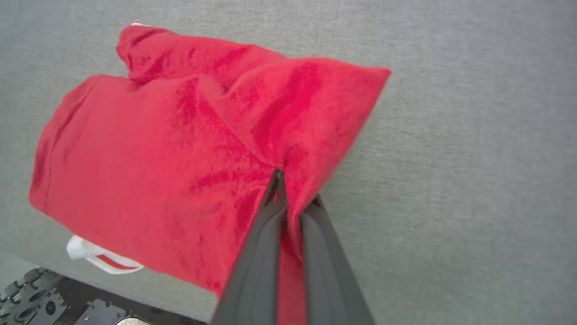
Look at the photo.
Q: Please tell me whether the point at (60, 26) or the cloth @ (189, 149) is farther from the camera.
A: point at (60, 26)
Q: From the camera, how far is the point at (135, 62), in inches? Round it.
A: 7
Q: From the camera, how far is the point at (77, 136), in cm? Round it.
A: 16
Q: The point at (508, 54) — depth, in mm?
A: 159
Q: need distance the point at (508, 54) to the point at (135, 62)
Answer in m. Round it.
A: 0.29
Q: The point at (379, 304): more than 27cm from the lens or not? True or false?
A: false
